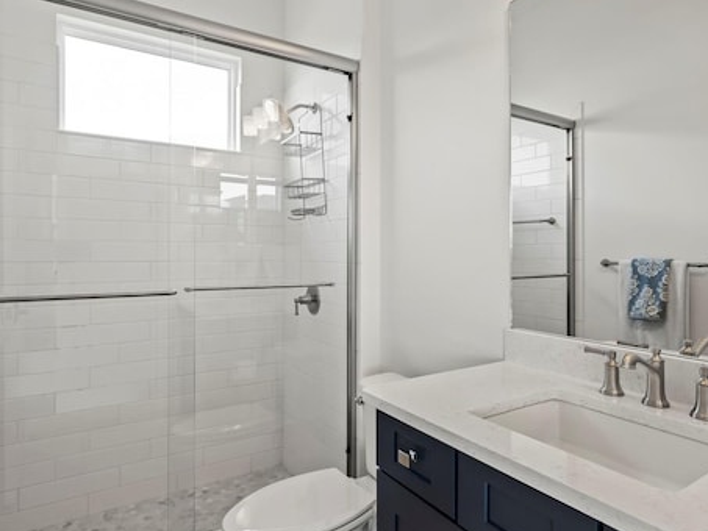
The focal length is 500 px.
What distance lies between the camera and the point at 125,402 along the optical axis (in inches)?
87.5

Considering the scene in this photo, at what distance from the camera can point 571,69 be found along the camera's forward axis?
1.40 m

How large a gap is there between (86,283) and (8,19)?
997 millimetres

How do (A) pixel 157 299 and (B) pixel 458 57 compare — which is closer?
(B) pixel 458 57

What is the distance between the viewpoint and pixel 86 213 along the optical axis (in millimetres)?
2134

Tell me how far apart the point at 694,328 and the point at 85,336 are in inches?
84.2

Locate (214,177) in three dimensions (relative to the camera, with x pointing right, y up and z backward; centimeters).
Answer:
(-59, 39, -221)

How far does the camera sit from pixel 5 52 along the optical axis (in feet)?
6.29

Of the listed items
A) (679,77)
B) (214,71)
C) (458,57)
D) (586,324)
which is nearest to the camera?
(679,77)

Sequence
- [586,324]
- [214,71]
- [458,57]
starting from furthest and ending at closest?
1. [214,71]
2. [458,57]
3. [586,324]

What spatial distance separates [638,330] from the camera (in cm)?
124

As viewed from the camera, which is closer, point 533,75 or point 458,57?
point 533,75

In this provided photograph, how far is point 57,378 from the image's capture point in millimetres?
2083

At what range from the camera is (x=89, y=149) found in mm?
2142

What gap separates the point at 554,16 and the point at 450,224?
77 cm

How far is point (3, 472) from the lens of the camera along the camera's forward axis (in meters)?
2.00

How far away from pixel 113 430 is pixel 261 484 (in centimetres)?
66

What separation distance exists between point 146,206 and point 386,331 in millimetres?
1193

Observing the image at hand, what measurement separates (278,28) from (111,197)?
1.49 m

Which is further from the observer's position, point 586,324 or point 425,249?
point 425,249

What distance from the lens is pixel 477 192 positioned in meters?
1.71

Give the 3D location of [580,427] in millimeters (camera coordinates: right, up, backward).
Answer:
(552, -391, -1180)

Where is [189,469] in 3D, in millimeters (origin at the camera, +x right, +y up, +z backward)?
(-670, -842, -2183)
